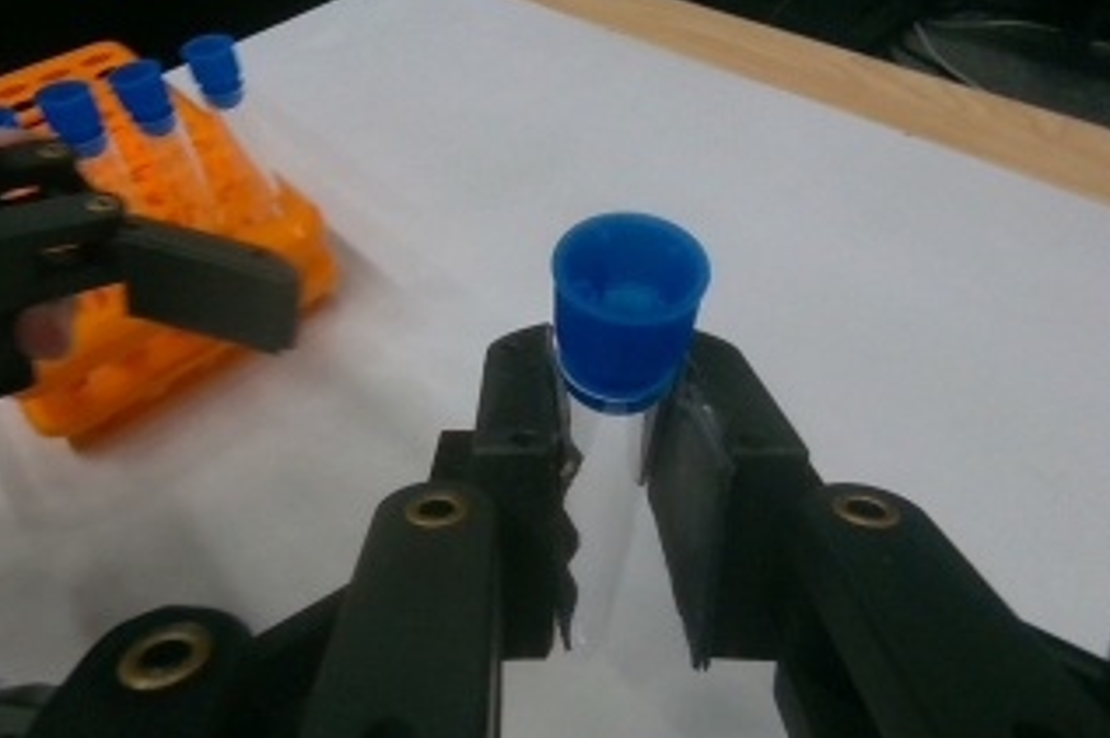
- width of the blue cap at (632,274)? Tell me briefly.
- Approximately 14 mm.
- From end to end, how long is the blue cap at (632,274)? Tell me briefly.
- 21 mm.
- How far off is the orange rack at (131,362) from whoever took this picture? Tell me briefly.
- Depth: 274 mm.
